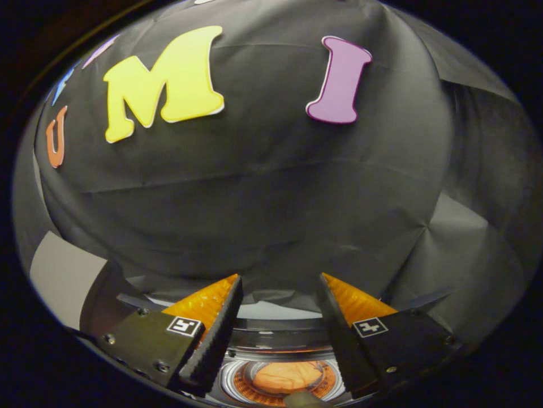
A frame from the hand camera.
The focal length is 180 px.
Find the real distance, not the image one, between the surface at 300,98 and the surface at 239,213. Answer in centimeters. 38.3 centimeters
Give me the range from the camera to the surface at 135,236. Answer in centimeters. 55.2 centimeters
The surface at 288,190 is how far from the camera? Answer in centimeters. 48.8 centimeters
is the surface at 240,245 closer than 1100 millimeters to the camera Yes
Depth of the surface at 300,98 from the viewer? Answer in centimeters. 33.9 centimeters
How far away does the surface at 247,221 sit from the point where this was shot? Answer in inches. 21.2 inches
